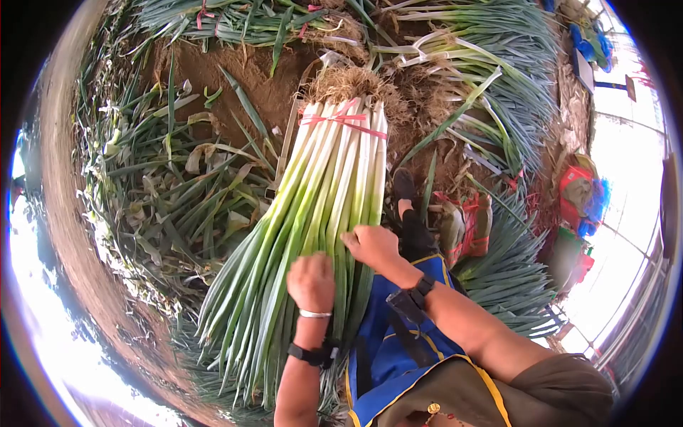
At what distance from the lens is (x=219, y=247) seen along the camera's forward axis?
2.818 ft

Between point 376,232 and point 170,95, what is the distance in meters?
1.059

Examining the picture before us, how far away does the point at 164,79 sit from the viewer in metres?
0.637

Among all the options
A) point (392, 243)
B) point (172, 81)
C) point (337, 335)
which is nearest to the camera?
point (392, 243)

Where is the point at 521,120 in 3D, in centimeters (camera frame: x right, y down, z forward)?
(95.3, -47.8, 81.2)

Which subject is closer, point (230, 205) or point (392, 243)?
point (392, 243)

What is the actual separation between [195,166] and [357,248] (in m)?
0.790

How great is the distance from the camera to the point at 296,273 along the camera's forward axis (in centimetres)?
37.6

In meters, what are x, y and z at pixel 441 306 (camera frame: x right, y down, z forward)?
(0.159, 0.158, 0.307)

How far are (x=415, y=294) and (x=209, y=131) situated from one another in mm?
970

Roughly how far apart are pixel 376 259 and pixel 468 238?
2.050ft

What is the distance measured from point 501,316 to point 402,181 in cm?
80.2

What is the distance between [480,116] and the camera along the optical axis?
83.4cm

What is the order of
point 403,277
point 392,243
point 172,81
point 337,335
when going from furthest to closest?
point 172,81 > point 337,335 > point 392,243 > point 403,277

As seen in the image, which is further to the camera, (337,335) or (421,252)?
(421,252)

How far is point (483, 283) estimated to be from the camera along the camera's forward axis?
821 mm

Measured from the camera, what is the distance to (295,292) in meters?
0.373

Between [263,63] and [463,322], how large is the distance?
1.030 metres

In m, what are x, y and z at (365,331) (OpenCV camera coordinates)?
(0.053, 0.301, 0.476)

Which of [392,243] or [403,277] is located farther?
[392,243]

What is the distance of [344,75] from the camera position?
0.455m

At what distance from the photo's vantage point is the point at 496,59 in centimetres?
58.6

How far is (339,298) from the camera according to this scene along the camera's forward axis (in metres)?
0.475
